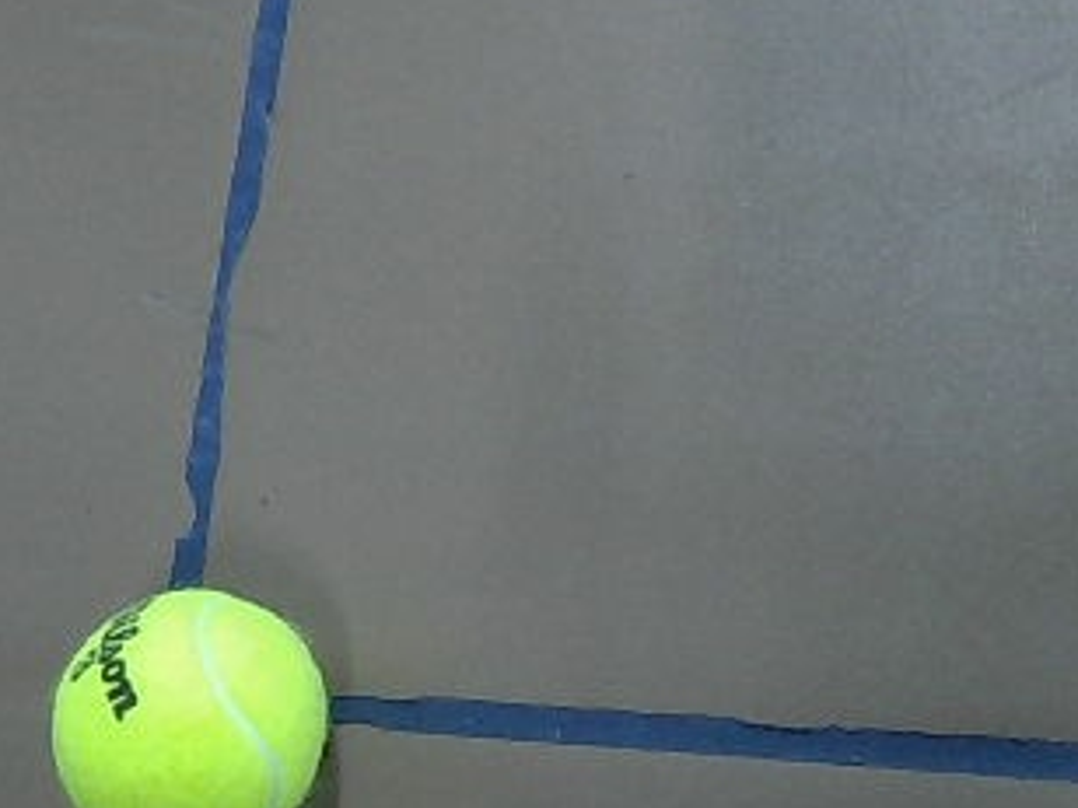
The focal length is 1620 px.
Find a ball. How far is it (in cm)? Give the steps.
Location: (187, 708)
Opposite edges: (54, 722), (327, 722)
Size in pixels = 327 − 54 = 273 px
Physical size ≈ 6.6 cm
Depth = focal length × physical size ÷ size in pixels = 1620 × 6.6 ÷ 273 = 39.2 cm
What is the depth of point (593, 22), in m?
0.471
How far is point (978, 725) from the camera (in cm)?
40.8
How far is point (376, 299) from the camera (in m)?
0.468
